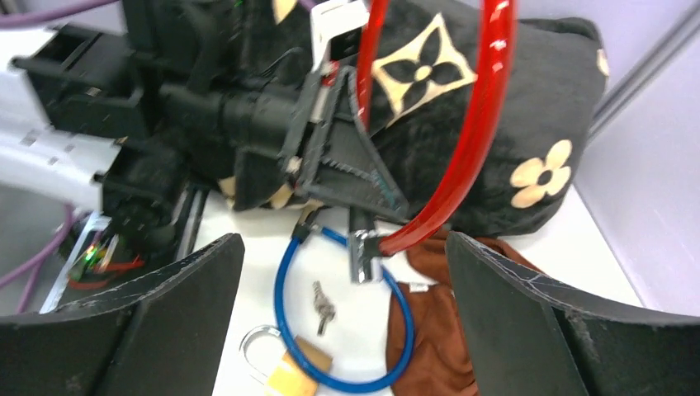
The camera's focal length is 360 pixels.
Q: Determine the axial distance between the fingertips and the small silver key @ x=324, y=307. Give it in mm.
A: 96
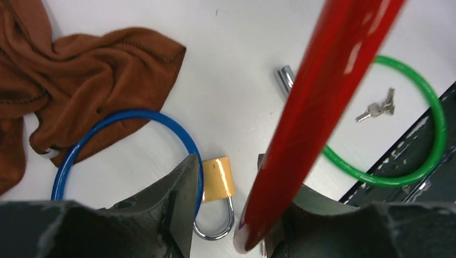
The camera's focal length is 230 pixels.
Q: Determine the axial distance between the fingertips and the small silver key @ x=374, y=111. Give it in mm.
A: 149
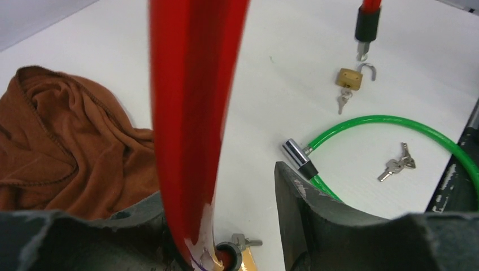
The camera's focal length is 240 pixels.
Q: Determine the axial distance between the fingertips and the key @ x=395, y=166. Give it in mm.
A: 97
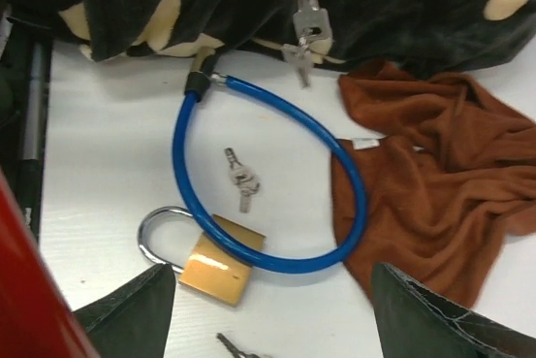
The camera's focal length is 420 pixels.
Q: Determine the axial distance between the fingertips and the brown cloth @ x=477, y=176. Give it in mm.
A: 233
